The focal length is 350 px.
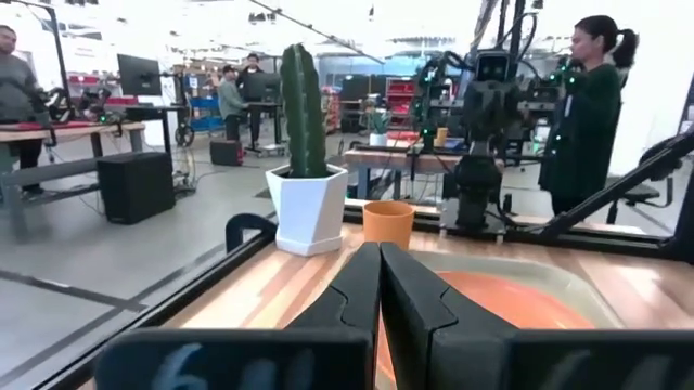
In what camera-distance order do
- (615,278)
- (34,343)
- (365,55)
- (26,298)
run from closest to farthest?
(615,278) < (34,343) < (26,298) < (365,55)

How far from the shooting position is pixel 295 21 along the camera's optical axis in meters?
4.464

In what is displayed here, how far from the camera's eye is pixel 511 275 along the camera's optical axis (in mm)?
549

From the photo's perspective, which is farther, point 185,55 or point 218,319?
point 185,55

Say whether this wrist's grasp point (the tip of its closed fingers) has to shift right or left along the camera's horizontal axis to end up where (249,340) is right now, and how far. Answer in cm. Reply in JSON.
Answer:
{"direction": "left", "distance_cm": 2.0}

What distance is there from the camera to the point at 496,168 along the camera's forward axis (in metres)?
0.658

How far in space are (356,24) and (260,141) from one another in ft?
6.828

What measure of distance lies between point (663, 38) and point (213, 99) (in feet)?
16.552

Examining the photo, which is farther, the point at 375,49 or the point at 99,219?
the point at 375,49

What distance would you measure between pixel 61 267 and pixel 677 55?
5.349m

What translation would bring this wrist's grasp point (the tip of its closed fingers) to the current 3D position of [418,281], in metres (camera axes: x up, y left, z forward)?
(0.001, -0.005, -0.032)

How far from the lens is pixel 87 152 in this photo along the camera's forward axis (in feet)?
12.500

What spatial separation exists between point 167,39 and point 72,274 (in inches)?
137.51

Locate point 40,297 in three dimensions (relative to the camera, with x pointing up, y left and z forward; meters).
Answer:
(-0.547, 1.700, 1.911)

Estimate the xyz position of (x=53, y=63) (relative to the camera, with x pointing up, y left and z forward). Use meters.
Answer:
(1.302, 2.857, 3.353)

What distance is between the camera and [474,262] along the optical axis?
566mm

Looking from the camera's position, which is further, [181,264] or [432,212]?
[181,264]

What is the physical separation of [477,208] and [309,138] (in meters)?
0.361

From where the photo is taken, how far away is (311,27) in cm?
444.4

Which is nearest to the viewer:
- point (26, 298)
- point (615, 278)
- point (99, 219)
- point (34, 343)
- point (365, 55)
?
point (615, 278)

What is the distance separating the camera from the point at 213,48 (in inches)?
181.96

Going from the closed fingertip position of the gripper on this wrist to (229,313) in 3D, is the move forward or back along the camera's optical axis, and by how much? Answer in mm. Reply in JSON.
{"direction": "forward", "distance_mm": 336}

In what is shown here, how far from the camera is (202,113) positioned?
4.806 m

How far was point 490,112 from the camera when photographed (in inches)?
19.08

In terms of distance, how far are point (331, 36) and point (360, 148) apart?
127.68 inches

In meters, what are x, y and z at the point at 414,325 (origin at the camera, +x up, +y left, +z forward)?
(-0.025, -0.013, 0.069)

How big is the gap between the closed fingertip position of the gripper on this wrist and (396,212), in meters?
0.459
